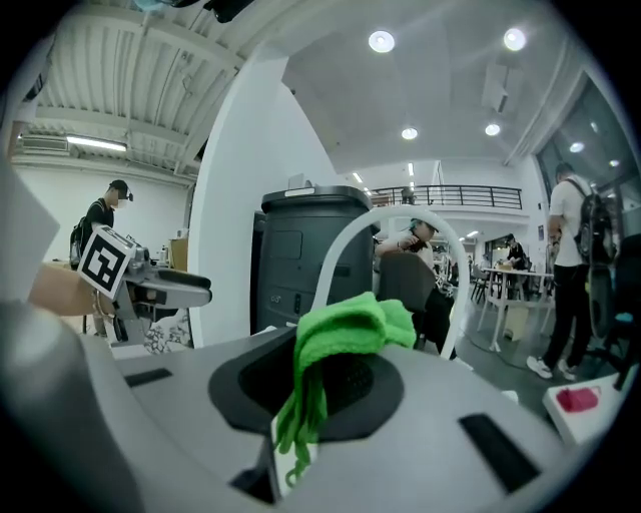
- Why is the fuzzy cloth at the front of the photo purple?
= It isn't purple; it's green.
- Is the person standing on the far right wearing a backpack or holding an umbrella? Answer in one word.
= Backpack
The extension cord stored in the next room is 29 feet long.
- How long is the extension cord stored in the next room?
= The extension cord is 29 feet long.
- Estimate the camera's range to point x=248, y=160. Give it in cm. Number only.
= 60.4
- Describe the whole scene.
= This is a wide fisheye view of a bright indoor workspace with white walls, ceiling lights and an upper level with a railing. A fuzzy cloth hangs over a grey device in the foreground, with a large dark bin behind it. Several people are standing or sitting around the room, and a black-and-white square marker is on the left.
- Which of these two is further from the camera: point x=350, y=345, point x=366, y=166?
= point x=366, y=166
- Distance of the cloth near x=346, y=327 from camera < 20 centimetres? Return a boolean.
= True
